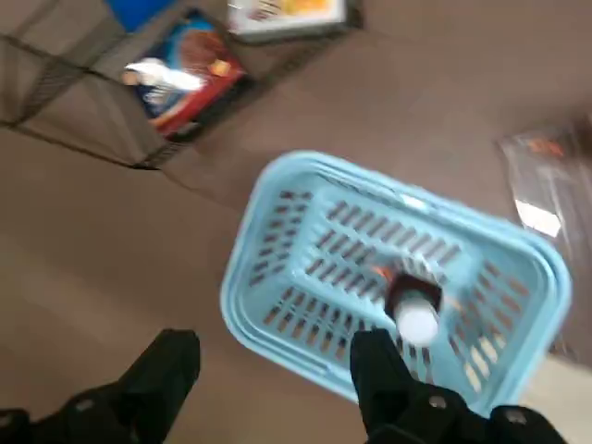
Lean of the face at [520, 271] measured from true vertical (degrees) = 5°
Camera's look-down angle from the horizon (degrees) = 75°
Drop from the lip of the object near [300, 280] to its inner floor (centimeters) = 17.9 centimeters
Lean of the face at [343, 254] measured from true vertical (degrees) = 89°
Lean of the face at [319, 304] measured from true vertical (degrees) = 4°
